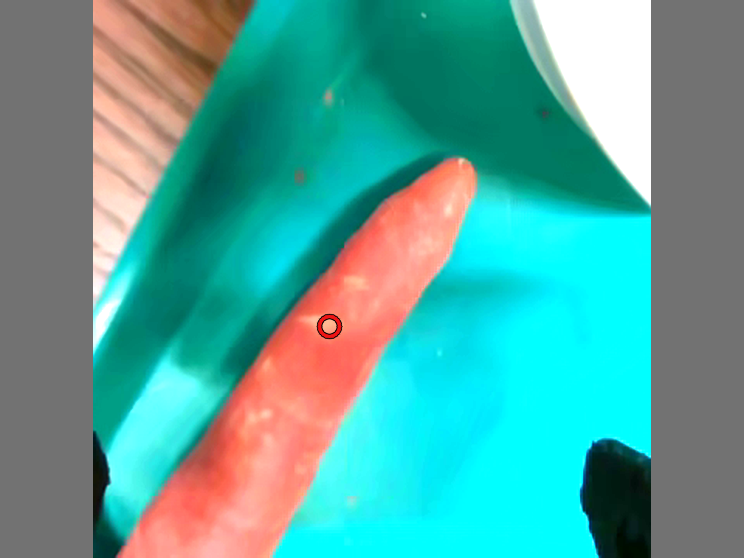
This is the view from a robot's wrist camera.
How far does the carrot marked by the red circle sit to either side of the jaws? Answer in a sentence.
For the fingers to line up with the carrot marked by the red circle, the hand should shift 0.2 centimeters to the left.
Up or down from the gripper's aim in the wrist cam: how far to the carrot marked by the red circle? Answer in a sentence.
In the tool frame, the carrot marked by the red circle's up/down displacement from the approach line is 2.4 centimeters up.
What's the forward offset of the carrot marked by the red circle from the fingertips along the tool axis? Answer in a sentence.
The remaining forward travel before the fingers are even with the carrot marked by the red circle is 0.9 centimeters.
